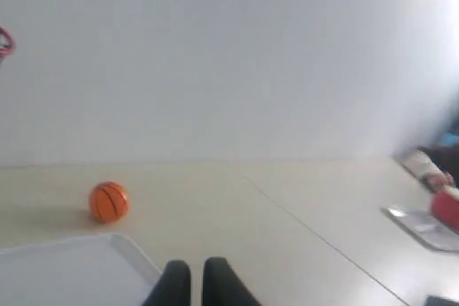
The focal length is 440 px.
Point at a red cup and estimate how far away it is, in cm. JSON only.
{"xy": [454, 209], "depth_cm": 135.4}
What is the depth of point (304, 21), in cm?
95.9
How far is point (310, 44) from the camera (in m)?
1.026
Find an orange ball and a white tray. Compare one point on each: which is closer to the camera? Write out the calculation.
Orange ball: at (108, 202), depth ≈ 64.0 cm
White tray: at (21, 293), depth ≈ 48.4 cm
Compare the depths: 48.4 < 64.0
Closer to the camera: white tray
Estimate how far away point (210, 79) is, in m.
0.871
